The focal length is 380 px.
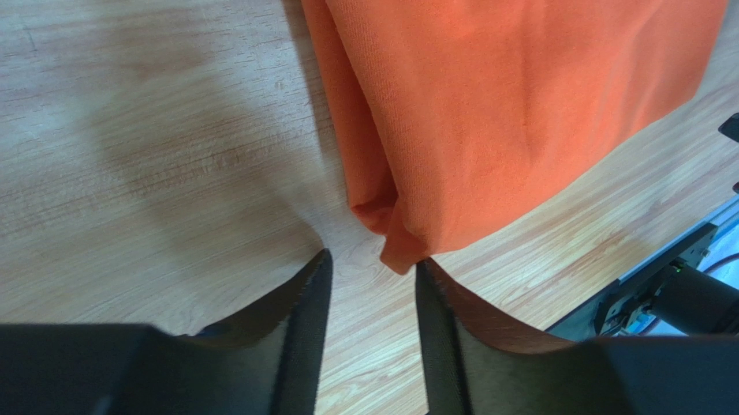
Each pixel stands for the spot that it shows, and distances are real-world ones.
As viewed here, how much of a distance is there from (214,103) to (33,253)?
6.2 centimetres

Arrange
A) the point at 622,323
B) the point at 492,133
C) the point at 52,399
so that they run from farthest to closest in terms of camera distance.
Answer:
the point at 622,323, the point at 492,133, the point at 52,399

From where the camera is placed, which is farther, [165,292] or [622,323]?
[622,323]

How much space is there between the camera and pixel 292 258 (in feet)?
0.470

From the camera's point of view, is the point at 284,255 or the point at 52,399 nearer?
the point at 52,399

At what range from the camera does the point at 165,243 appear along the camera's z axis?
0.115 metres

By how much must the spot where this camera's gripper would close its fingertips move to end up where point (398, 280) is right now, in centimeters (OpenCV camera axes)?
(1.2, 1.5, 3.3)

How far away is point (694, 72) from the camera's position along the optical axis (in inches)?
7.77

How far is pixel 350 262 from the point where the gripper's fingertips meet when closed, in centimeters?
1.5

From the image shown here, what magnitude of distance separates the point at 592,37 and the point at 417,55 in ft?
0.241

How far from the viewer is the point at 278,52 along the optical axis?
107mm

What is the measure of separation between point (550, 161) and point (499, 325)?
0.280ft

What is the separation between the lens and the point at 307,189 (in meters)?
0.132

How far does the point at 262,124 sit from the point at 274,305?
5.6cm

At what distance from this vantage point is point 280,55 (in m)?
0.107

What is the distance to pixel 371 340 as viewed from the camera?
0.635ft

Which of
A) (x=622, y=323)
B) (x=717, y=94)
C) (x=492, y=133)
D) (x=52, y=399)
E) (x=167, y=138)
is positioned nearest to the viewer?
(x=52, y=399)

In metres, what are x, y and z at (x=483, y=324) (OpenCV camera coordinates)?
(0.023, 0.024, 0.078)

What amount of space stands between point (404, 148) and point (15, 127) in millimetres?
95

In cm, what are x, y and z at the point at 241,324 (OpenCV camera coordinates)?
(-2.7, 2.3, 7.6)

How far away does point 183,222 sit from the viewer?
115 mm

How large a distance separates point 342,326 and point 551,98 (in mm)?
130

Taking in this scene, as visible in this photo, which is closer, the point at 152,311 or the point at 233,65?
the point at 233,65

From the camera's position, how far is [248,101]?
109 millimetres

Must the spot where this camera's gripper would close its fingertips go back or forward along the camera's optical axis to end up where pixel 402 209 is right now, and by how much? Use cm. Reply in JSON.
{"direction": "back", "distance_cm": 2.7}

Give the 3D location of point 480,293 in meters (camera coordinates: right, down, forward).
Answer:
(0.065, 0.051, 0.229)

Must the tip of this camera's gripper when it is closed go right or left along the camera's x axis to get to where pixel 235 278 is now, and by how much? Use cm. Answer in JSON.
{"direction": "left", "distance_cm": 4.9}
